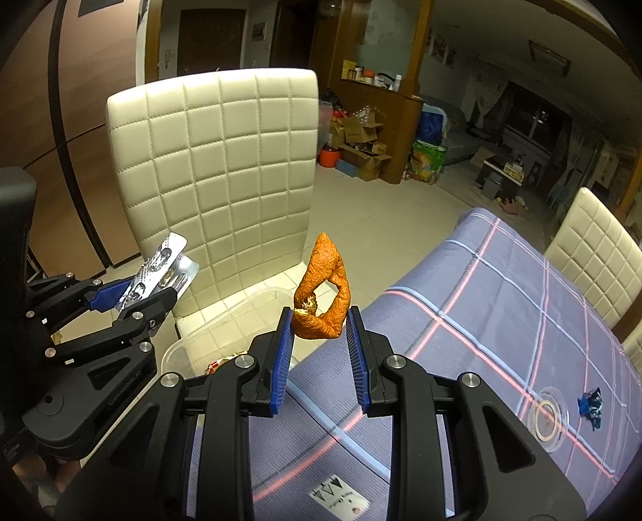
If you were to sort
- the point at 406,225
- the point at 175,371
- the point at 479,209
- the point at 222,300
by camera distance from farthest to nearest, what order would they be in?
the point at 406,225 > the point at 222,300 > the point at 479,209 > the point at 175,371

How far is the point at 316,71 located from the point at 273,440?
2858 millimetres

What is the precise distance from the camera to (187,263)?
0.175 metres

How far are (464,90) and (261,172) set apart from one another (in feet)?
19.286

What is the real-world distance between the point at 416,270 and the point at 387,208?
5.500 feet

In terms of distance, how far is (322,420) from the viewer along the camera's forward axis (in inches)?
6.44

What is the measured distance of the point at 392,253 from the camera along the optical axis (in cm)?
151.0

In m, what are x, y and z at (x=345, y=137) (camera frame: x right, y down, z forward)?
(0.224, -1.087, 2.057)

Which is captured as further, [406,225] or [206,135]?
[406,225]

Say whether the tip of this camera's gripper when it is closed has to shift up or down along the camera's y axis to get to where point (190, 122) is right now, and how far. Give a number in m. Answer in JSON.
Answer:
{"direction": "up", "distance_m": 0.248}

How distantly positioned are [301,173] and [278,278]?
29.4 centimetres

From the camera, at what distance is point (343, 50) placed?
179.6 cm

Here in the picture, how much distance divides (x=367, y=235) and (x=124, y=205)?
1450mm

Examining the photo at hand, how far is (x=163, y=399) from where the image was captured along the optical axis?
2.04 inches

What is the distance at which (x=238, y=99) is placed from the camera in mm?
336

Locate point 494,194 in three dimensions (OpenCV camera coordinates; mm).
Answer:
(2167, -784, 2465)

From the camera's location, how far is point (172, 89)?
0.260 m

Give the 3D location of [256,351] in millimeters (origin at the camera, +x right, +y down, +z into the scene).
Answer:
(-24, 35, 85)

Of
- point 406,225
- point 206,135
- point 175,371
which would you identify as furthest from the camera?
point 406,225

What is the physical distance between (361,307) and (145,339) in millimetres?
1145

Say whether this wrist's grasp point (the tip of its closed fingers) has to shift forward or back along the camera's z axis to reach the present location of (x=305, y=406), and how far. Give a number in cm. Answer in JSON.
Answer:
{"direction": "forward", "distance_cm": 4.2}

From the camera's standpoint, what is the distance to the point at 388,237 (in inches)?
63.59

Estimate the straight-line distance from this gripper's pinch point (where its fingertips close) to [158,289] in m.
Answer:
0.114

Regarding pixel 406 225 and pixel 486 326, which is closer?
pixel 486 326

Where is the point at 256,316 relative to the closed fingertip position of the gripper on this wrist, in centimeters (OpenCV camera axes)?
(-11.6, 7.0, 29.8)

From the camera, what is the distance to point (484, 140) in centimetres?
406.6

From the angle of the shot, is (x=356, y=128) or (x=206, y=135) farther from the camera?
(x=356, y=128)
